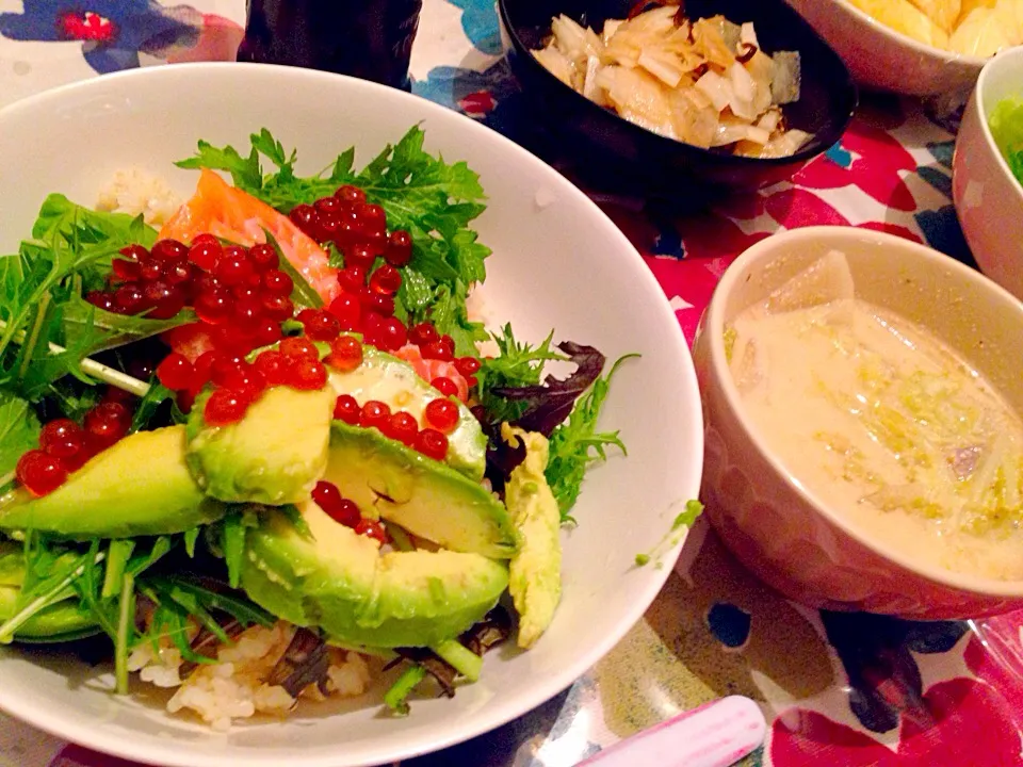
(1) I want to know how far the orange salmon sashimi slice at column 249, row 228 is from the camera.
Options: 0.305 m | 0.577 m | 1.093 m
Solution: 0.305 m
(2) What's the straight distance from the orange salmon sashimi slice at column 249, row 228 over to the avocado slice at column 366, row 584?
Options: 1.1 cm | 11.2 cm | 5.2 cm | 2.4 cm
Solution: 11.2 cm
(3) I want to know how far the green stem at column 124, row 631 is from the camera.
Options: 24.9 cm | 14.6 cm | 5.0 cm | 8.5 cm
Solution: 24.9 cm
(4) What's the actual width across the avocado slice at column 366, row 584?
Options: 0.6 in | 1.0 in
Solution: 1.0 in
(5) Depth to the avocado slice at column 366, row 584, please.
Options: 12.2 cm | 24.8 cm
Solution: 24.8 cm
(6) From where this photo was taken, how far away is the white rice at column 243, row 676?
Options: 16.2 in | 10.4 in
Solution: 10.4 in
